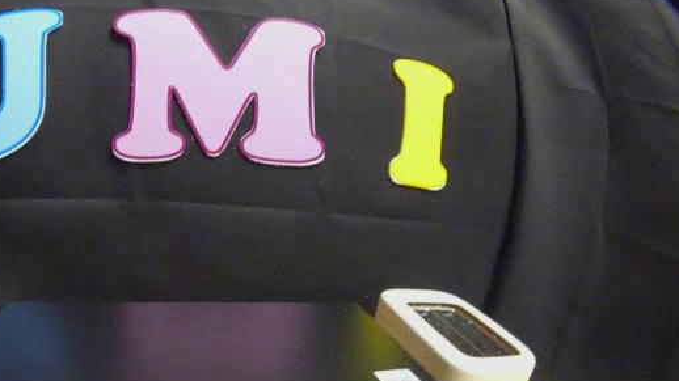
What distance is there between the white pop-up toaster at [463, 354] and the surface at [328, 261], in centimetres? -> 45.0 cm
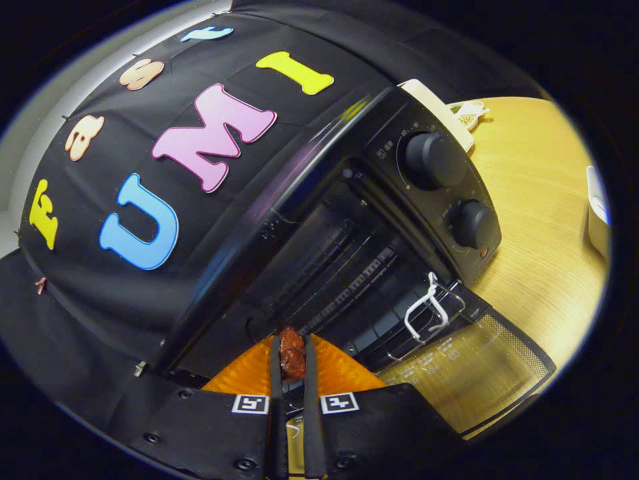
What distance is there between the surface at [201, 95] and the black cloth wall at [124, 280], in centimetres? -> 80.9 cm
